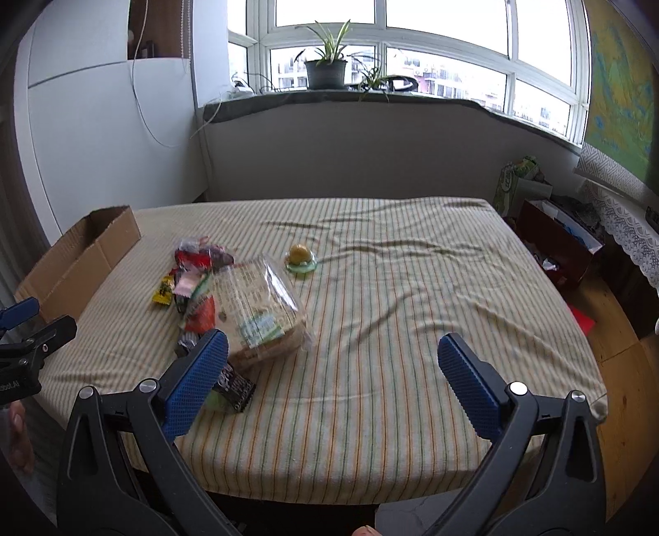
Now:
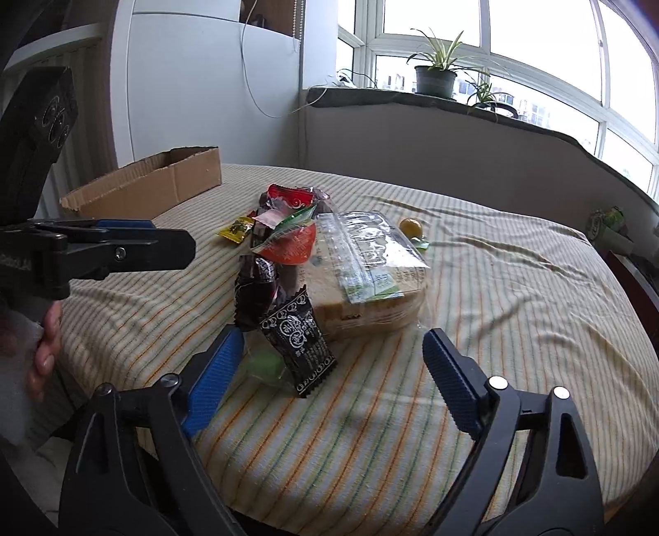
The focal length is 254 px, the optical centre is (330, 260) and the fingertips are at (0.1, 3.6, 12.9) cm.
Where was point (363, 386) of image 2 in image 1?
[275, 397]
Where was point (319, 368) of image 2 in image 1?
[245, 392]
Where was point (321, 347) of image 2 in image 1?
[240, 380]
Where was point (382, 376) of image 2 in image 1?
[287, 387]
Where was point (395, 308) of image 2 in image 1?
[281, 342]
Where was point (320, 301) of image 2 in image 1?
[230, 350]
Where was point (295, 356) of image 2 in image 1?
[225, 391]
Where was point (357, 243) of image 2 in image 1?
[249, 296]
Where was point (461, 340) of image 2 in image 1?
[342, 348]
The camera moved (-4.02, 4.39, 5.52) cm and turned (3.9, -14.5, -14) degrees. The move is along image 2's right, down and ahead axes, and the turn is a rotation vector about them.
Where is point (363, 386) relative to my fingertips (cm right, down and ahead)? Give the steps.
Match in image 1: (275, 397)
Lens distortion: too large to triangulate
Depth by eye ~ 11.5 cm
Right of the camera ~ 1.6 cm
Down from the camera ~ 6.3 cm
Offset = (right, down, depth) - fingertips = (1.6, 6.3, 11.5) - (0.1, 3.6, 12.9) = (1.5, 2.7, -1.4) cm
Would the fingertips close on that exact spot? no
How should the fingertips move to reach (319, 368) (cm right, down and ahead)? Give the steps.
Match in image 1: (245, 392)
Lens distortion: too large to triangulate
Depth by eye ~ 11.4 cm
Right of the camera ~ -0.6 cm
Down from the camera ~ 5.2 cm
Offset = (right, down, depth) - fingertips = (-0.6, 5.2, 11.4) - (0.1, 3.6, 12.9) = (-0.7, 1.6, -1.5) cm
Would the fingertips close on that exact spot? maybe
